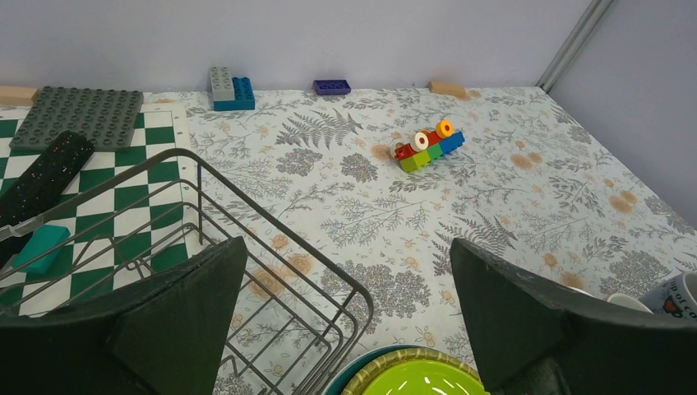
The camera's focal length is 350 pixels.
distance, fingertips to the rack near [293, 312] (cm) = 25.4
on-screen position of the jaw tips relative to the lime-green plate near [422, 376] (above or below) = above
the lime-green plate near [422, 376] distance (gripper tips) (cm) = 22.4
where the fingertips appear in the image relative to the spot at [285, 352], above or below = above
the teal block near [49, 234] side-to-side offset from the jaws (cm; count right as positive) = -31.0
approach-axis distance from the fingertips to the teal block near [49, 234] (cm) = 12.4
